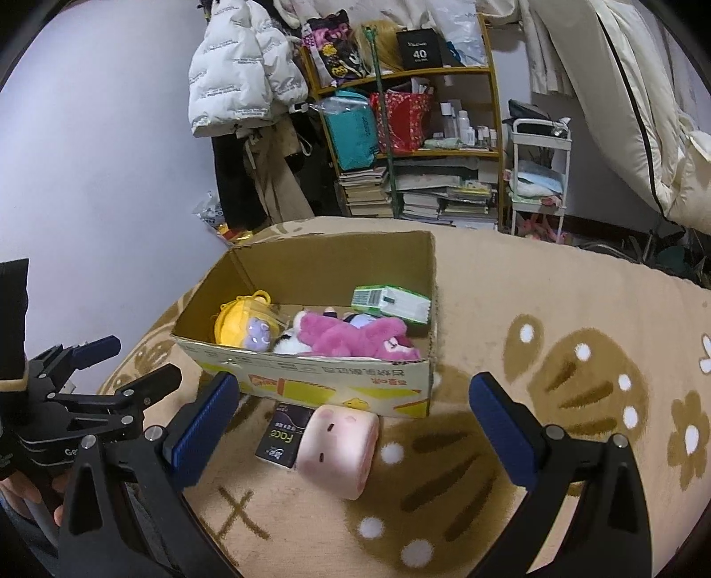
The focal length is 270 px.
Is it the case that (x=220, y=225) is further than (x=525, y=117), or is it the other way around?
(x=220, y=225)

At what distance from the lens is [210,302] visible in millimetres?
284

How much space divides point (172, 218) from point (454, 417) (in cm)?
130.8

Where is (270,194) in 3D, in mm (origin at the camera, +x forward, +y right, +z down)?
(1122, -375, -451)

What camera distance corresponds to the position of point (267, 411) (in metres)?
0.274

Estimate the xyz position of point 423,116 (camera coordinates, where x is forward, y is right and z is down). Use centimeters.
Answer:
(84.8, 25.9, -67.2)

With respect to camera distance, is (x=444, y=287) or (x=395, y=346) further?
(x=444, y=287)

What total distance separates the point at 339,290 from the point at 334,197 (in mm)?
998

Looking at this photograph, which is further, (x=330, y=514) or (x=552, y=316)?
(x=552, y=316)

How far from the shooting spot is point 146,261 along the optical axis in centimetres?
95.9

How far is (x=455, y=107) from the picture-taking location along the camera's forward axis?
828mm

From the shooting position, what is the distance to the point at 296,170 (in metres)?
1.134

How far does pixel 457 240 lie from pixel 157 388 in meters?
0.452

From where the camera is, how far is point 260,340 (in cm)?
27.8

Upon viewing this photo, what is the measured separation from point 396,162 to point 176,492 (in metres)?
1.153

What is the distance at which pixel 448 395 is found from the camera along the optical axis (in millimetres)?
245

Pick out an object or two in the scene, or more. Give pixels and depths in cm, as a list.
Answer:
- pink pig-face cushion (338, 447): 18.3 cm
- open cardboard box (311, 383): 21.1 cm
- yellow pouch (242, 323): 28.2 cm
- blanket (533, 311): 28.8 cm
- pink plush (351, 336): 20.5 cm
- green pack (391, 303): 24.1 cm

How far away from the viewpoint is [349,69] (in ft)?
2.587
